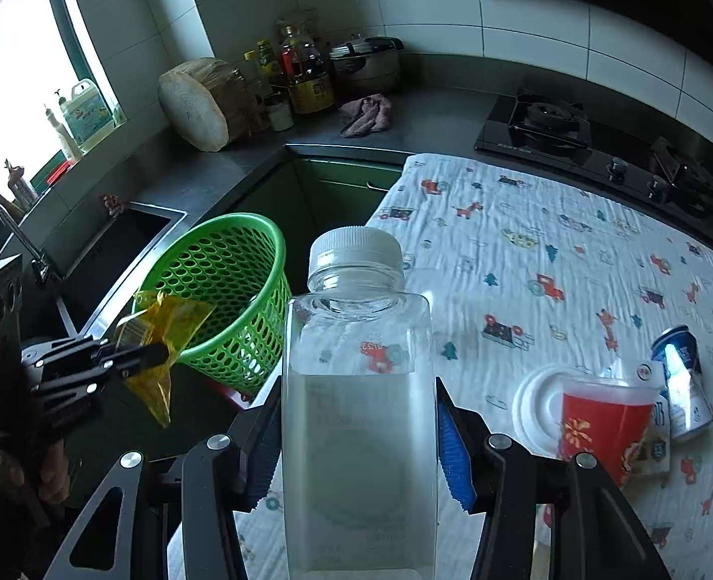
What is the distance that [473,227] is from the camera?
14.90 inches

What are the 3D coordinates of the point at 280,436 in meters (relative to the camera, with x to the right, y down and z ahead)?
(-0.026, 0.049, 0.094)

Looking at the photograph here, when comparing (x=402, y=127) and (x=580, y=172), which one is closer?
(x=580, y=172)

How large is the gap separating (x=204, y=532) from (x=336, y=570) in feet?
0.179

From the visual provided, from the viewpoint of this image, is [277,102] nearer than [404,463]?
No

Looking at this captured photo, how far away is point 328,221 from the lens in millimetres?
849

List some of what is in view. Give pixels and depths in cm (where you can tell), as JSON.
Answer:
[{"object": "red paper cup", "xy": [603, 431], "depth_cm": 12.8}, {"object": "blue drink can", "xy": [683, 381]}, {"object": "white cup lid", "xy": [532, 406], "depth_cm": 21.5}, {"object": "clear plastic bottle", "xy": [357, 416]}, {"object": "bench", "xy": [557, 265], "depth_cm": 31.5}]

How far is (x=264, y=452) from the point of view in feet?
0.257

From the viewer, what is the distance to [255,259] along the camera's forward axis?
0.529m

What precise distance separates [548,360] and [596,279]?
0.458ft

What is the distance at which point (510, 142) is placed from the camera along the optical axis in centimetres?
53.2

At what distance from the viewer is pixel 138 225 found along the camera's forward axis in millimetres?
744

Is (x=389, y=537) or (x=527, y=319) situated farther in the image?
(x=527, y=319)

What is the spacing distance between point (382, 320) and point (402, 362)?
0.017 metres

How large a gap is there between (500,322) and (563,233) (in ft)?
0.593

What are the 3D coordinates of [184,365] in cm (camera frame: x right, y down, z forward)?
(-37.5, 16.1, 58.6)

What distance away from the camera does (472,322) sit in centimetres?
29.4

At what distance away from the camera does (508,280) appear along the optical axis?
0.316 metres
